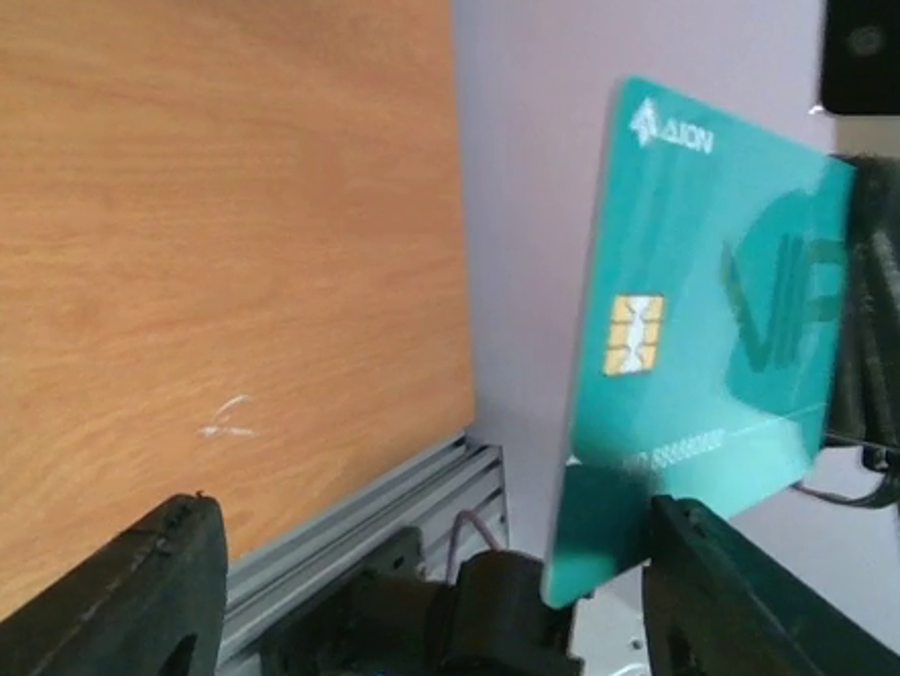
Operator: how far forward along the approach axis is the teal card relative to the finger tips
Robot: 1.9cm
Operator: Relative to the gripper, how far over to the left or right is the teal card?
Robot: Right by 3.5cm
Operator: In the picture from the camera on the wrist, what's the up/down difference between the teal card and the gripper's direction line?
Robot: Up by 2.5cm
